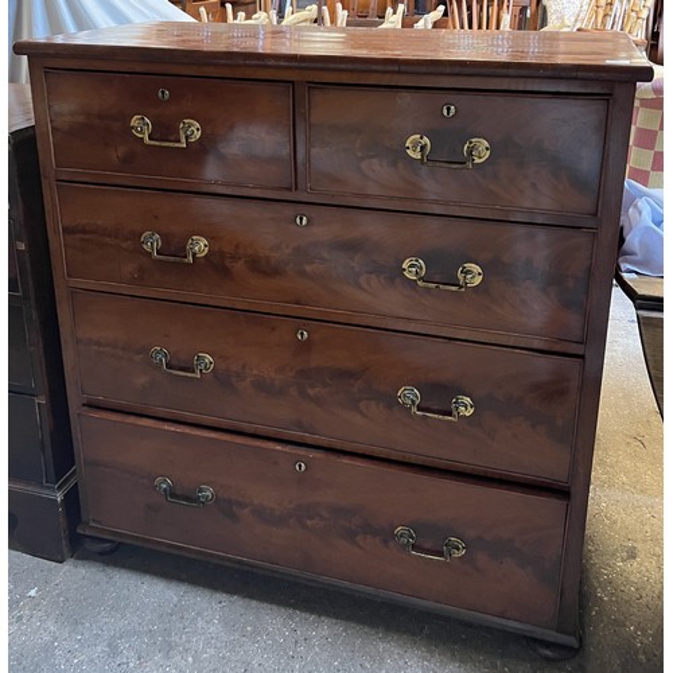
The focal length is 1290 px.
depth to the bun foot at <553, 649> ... 2.38 m
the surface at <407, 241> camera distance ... 2.19 m
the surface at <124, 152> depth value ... 2.28 m
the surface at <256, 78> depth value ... 2.16 m
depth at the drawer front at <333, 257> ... 2.24 m
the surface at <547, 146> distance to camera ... 2.06 m
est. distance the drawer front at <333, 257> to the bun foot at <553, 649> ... 0.84 m
